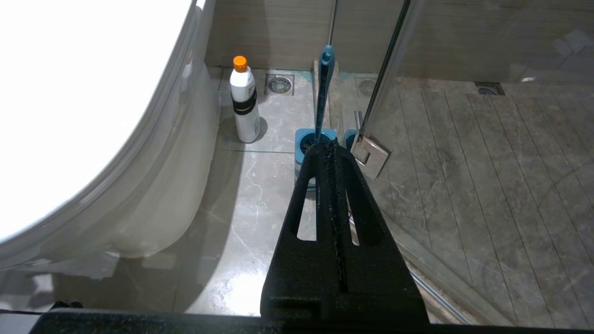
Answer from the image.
Operator: Could you estimate how far the spot at (285,29) is from the camera? Answer in a sentence.
Robot: The distance between the lens and the spot at (285,29) is 84.6 centimeters.
Operator: Could you estimate how far the spot at (37,127) is from the camera? Answer in a sentence.
Robot: The distance between the lens and the spot at (37,127) is 35.0 centimeters.
Operator: Could you estimate how far the spot at (20,203) is from the camera? Answer in a sentence.
Robot: The distance between the lens and the spot at (20,203) is 30.0 centimeters.
